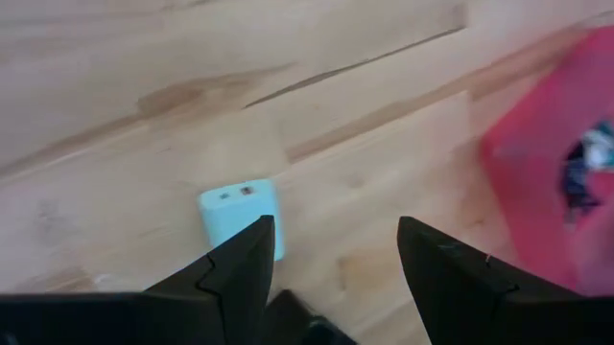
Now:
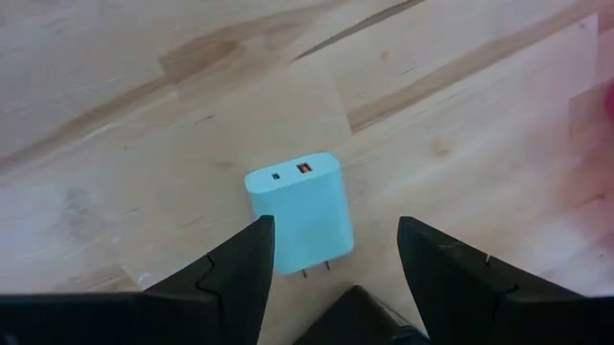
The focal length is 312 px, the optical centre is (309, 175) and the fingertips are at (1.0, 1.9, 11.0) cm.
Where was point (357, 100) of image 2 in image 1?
[293, 139]
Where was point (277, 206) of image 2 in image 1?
[224, 219]
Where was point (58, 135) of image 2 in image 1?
[38, 156]
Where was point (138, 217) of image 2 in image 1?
[102, 226]
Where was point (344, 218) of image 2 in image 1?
[278, 231]
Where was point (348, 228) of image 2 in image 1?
[281, 240]
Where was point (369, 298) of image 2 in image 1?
[298, 301]
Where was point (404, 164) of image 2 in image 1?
[329, 191]
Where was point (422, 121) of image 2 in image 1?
[344, 158]
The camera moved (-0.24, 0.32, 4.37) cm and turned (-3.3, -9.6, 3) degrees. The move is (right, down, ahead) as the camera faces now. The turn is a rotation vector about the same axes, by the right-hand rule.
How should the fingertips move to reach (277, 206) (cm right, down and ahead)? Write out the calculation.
Same point in image 1: (224, 219)
Lens distortion: small
With the camera's turn undone = (224, 219) rotated by (3.3, 9.6, -3) degrees = (280, 203)
Shift in x = 280 - 277 = 3 px, too small to triangulate
Estimated depth: about 13.8 cm
Right of the camera = (x - centre x) * depth / focal length = (277 - 309) * 13.8 / 312 = -1.4 cm
Down from the camera = (y - centre y) * depth / focal length = (206 - 175) * 13.8 / 312 = 1.4 cm
From the fingertips = (right, down, depth) - fingertips = (-1.4, 1.4, 13.8) - (1.0, 1.9, 11.0) = (-2.4, -0.5, 2.8) cm
Is that point where the fingertips would close? no
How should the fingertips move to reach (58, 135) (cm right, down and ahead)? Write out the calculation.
Same point in image 1: (38, 156)
Lens distortion: small
With the camera's turn undone = (38, 156) rotated by (3.3, 9.6, -3) degrees = (117, 152)
Shift in x = 117 - 58 = 59 px
Pixels from centre = 117 - 309 = -192 px
Depth = (focal length * move right - pixels from centre * move ahead) / shift = (312 * (-0.24) - (-192) * 4.37) / 59 = (-74.88 - (-839.04)) / 59 = 764.16 / 59 = 13.0 cm
Right of the camera: about -10.7 cm
Down from the camera: about -1.7 cm
From the fingertips = (right, down, depth) - fingertips = (-10.7, -1.7, 13.0) - (1.0, 1.9, 11.0) = (-11.7, -3.6, 2.0) cm
Is that point where the fingertips would close? no
